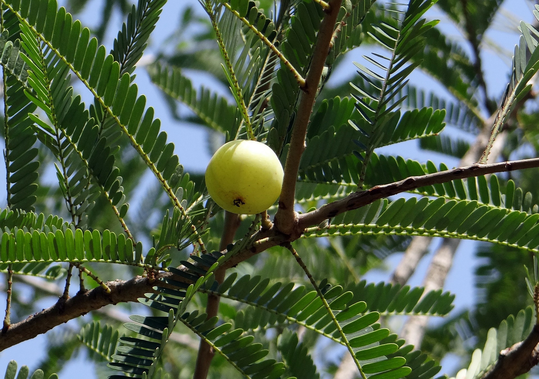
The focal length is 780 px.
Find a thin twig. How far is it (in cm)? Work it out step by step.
Pixel: (93, 277)
Edges: (73, 262), (110, 291)
Span in pixels = sqrt((110 - 73)^2 + (291 - 262)^2) = 47 px
Actual span: about 2.0 cm
Depth = focal length * actual span / span in pixels = 780 * 2.0 / 47 = 33.2 cm
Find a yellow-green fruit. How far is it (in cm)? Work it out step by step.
Pixel: (244, 177)
Edges: (206, 171), (282, 182)
Span in pixels = sqrt((282 - 206)^2 + (182 - 171)^2) = 77 px
Actual span: about 2.9 cm
Depth = focal length * actual span / span in pixels = 780 * 2.9 / 77 = 29.4 cm
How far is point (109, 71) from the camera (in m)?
0.332
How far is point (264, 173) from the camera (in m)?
0.291
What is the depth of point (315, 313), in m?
0.352
